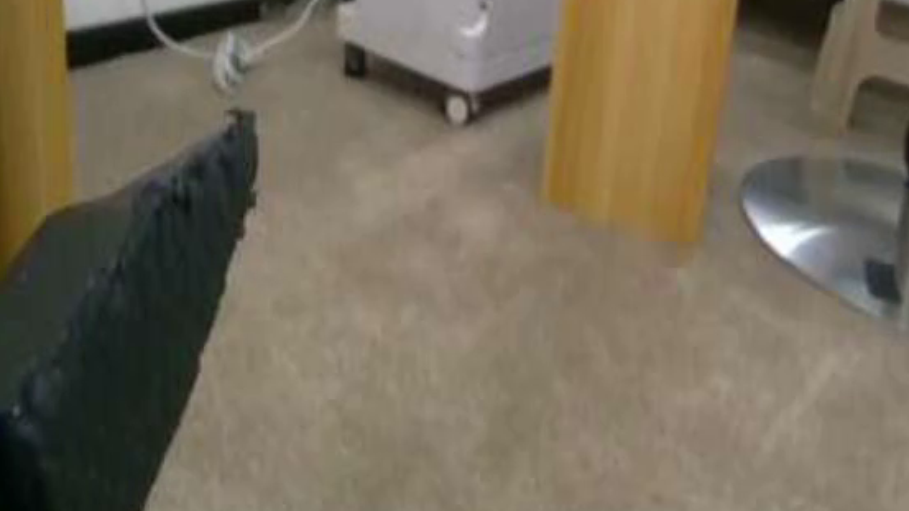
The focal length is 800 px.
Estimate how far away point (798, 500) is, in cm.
76.8
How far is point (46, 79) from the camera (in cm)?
61.6
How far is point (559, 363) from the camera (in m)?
0.895
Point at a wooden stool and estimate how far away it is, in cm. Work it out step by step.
Pixel: (651, 18)
Opposite edges: (559, 16), (732, 41)
Apparent size = √((732 - 559)² + (41 - 16)²) = 175 px
Real size ≈ 23.3 cm
Distance = focal length · real size / apparent size = 800 · 23.3 / 175 = 106.5 cm
